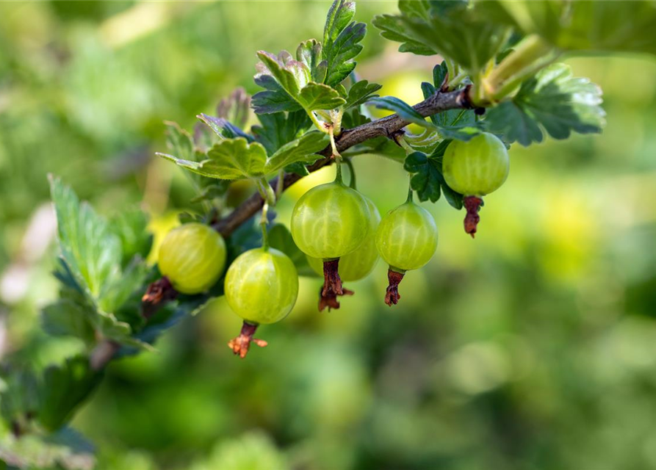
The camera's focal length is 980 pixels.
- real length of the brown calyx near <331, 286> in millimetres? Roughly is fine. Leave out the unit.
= 11
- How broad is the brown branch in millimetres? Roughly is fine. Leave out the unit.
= 3
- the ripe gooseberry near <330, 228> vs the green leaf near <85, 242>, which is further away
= green leaf
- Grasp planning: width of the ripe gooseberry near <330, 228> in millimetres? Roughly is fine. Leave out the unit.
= 15
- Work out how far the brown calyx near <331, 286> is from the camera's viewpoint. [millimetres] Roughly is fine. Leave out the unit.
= 202
